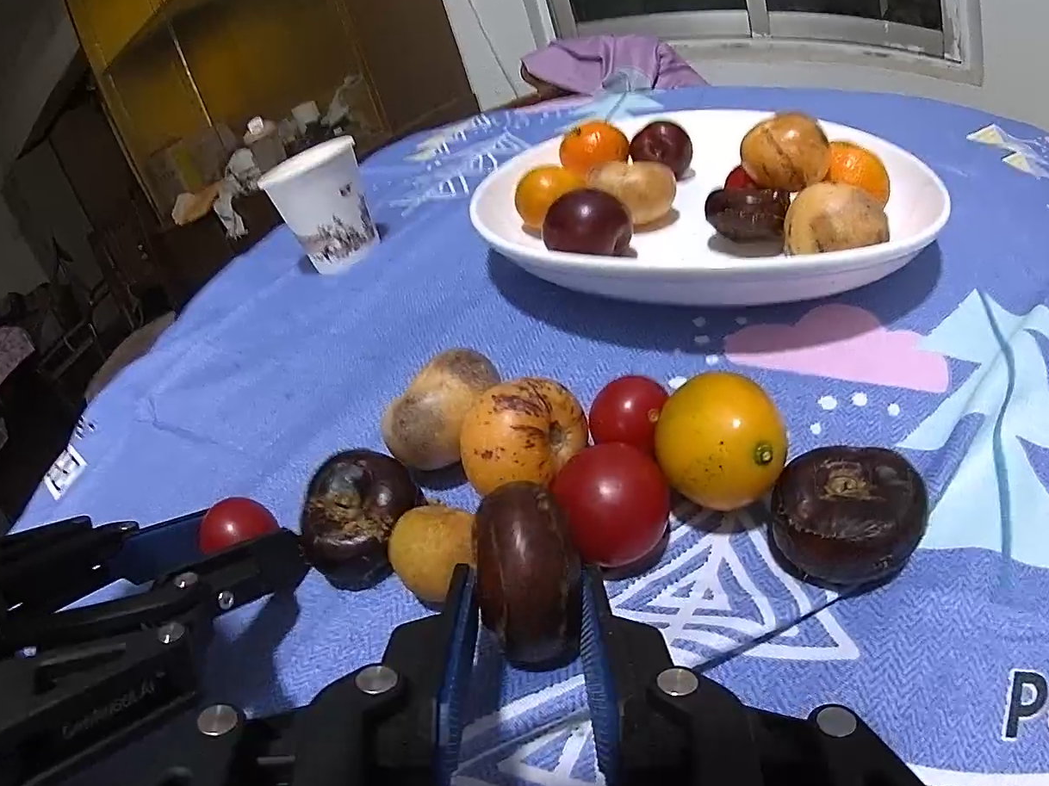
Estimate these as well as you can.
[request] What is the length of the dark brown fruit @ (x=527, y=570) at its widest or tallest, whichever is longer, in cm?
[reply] 4.5 cm
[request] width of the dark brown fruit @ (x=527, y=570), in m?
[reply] 0.023 m
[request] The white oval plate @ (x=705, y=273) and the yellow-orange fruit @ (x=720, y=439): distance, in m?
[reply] 0.070 m
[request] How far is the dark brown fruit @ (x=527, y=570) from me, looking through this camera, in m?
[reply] 0.113 m
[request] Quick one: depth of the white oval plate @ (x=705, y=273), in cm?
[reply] 16.3 cm
